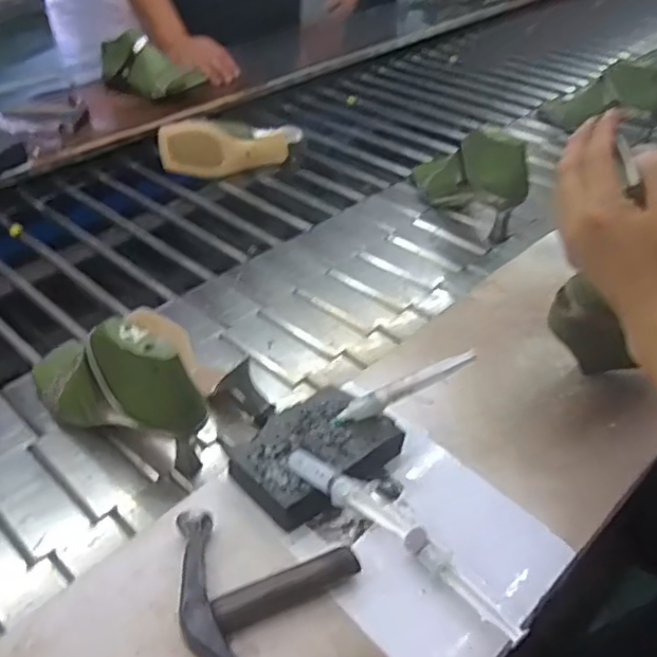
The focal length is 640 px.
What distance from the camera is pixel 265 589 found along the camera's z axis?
43.6cm

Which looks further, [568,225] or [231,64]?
[231,64]

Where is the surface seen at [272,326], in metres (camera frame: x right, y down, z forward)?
(-0.071, -0.001, 0.790)

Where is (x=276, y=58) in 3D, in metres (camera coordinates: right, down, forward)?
(-0.131, -0.643, 1.616)

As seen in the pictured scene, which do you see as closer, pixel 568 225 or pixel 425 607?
pixel 425 607

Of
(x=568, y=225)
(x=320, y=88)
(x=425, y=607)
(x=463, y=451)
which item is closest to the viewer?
(x=425, y=607)

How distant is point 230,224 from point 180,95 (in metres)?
0.393

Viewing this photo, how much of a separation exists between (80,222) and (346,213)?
1.337 feet

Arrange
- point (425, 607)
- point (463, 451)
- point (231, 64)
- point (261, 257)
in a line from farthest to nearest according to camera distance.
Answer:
point (231, 64) > point (261, 257) > point (463, 451) > point (425, 607)

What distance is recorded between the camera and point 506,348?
70.5cm

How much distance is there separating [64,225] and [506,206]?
64.5 centimetres

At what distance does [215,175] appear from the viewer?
1064 mm

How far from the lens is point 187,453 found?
584 millimetres

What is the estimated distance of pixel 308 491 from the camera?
1.588ft

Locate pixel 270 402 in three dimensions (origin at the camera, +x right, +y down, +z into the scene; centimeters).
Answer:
(-6.2, 7.9, 66.8)

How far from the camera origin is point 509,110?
1430 millimetres

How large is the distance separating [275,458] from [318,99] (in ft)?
3.623

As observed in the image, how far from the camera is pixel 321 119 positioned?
1370 millimetres

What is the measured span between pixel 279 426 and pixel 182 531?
0.118m

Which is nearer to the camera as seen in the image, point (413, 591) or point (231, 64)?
point (413, 591)

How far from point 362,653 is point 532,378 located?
348mm

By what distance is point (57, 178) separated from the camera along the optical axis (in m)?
1.092

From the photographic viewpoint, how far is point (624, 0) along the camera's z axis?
206.4 centimetres
